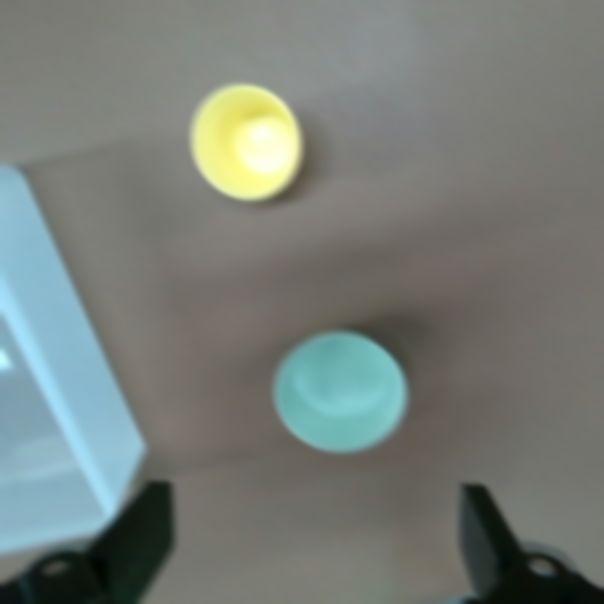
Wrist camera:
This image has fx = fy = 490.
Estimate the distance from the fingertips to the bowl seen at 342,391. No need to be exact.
34 centimeters
